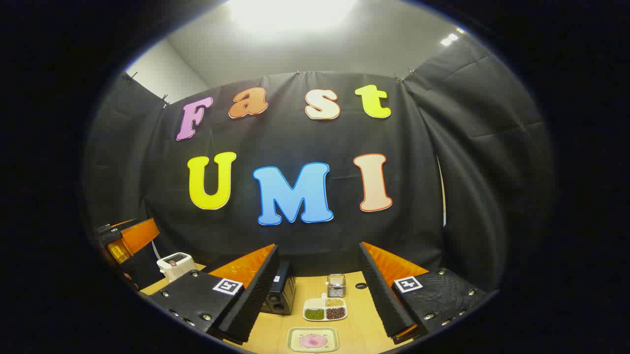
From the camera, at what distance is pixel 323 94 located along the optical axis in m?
0.71

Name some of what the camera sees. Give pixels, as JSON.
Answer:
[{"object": "food plate", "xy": [312, 339]}]

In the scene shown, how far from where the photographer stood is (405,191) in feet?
2.14

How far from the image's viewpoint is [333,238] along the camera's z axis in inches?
25.95

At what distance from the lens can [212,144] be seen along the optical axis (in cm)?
67.5

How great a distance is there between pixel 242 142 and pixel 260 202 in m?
0.34

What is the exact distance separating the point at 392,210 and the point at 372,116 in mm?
523

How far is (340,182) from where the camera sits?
66.8cm

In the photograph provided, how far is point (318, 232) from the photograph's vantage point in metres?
0.66

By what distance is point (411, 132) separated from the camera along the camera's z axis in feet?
2.12

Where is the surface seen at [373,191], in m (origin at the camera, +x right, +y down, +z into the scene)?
(0.253, 0.053, 0.659)

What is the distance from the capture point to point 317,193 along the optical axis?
66.4 cm

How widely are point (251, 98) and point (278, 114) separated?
0.23 m

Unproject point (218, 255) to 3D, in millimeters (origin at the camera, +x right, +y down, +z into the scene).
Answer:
(-520, 457, 624)

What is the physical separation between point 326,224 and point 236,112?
0.79 metres
